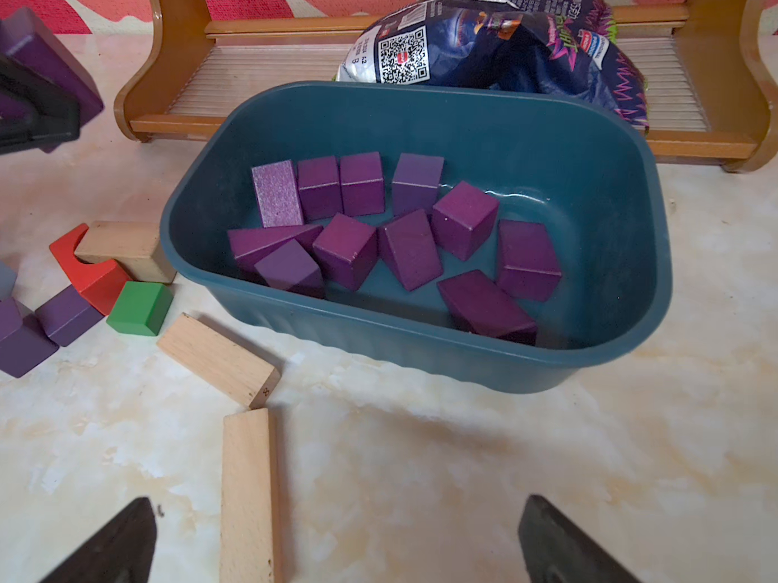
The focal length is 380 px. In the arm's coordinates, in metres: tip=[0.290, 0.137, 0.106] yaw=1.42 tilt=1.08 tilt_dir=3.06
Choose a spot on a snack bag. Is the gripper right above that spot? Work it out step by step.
Snack bag: pixel (509, 38)
Spot straight below the gripper: (360, 551)
Gap right in the image ≈ 0.108 m
Gap up in the image ≈ 0.251 m
Image right, in the arm's axes = (cos(yaw), sin(yaw)) = (cos(1.42), sin(1.42)) = (0.150, 0.989)
Image up, in the arm's axes = (-sin(yaw), cos(yaw)) = (-0.989, 0.150)
Move = gap right × image right + gap up × image up = 0.108 × (0.150, 0.989) + 0.251 × (-0.989, 0.150) = (-0.232, 0.144) m
New position = tip + move = (0.290, 0.137) + (-0.232, 0.144) = (0.058, 0.281) m
Distance to move = √((-0.232)² + 0.144²) = 0.273 m
Lined up (within 0.02 m)? 0.273 ≥ 0.02, so no
